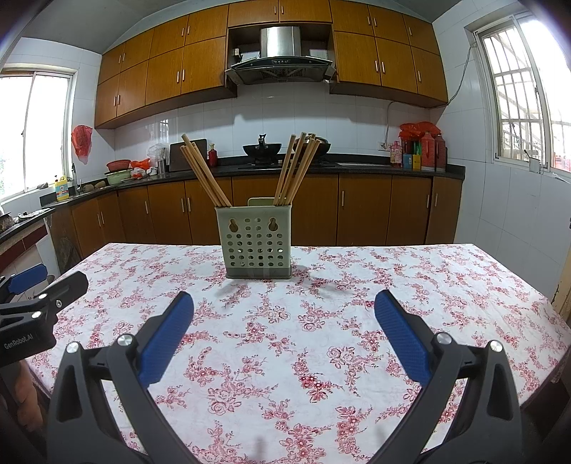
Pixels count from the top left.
Question: Tell me: the pale green perforated utensil holder near (256, 246) or the table run wooden base cabinets near (364, 207), which is nearer the camera?
Answer: the pale green perforated utensil holder

Question: I want to know how far the floral tablecloth near (321, 339) is from the camera. Roughly is fine. Spell it out.
Answer: two hundred sixty-three millimetres

Question: How much distance separates the camera from the wok near (261, 148)? Roughly is fine. Spell it out.
Answer: one thousand five hundred fifty-nine millimetres

Question: Compute the norm of the vector from the floral tablecloth near (321, 339) to the pale green perforated utensil holder near (256, 246). Roughly is fine. Spell it out.
Answer: one hundred ninety-nine millimetres

